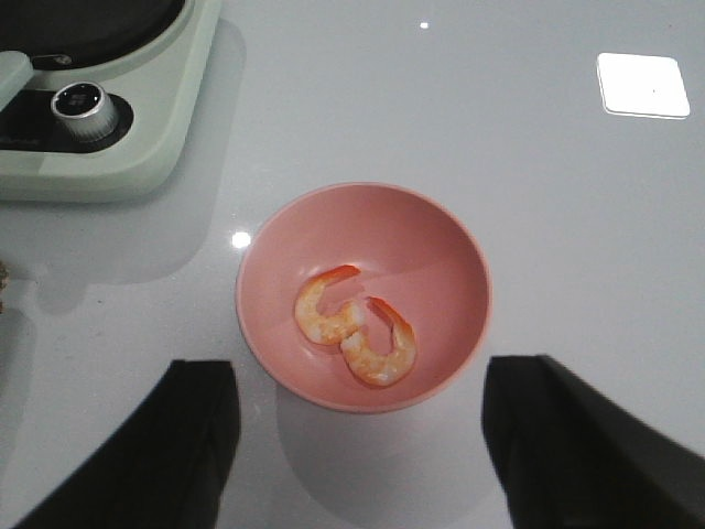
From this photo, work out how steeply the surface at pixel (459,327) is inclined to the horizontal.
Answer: About 62 degrees.
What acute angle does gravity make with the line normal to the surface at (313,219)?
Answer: About 64 degrees.
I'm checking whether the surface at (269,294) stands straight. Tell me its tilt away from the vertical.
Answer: About 20 degrees.
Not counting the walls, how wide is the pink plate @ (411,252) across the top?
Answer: About 12.7 cm.
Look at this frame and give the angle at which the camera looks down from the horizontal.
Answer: About 61 degrees.
